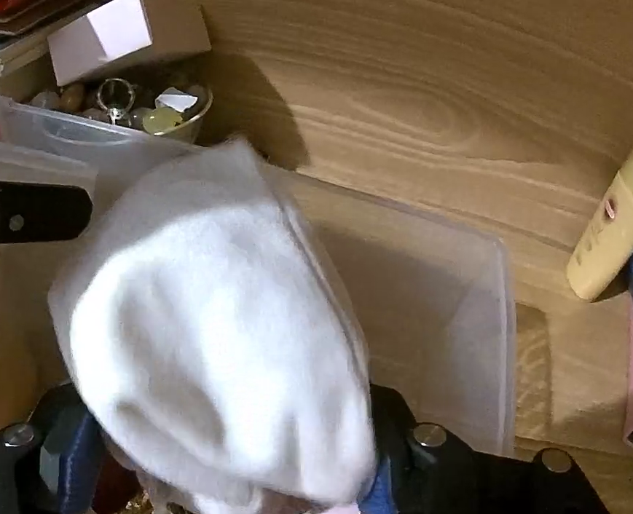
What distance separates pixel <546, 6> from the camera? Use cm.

Approximately 20.2 centimetres.

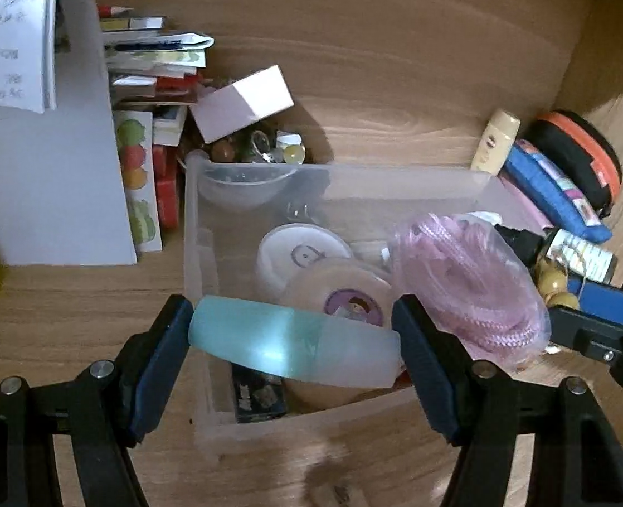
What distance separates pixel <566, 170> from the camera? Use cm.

Approximately 33.9 centimetres.

